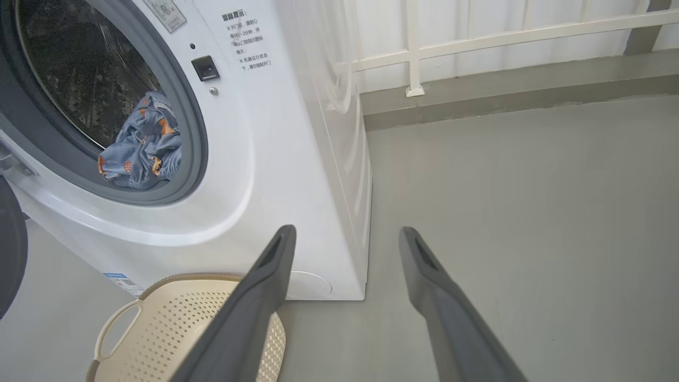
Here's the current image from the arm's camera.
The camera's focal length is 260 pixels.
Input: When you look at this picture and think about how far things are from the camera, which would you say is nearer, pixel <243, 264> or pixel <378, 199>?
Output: Pixel <243, 264>
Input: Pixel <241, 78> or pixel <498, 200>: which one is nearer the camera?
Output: Pixel <241, 78>
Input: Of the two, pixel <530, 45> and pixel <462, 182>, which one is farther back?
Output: Pixel <530, 45>
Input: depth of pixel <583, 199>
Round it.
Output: 54 cm
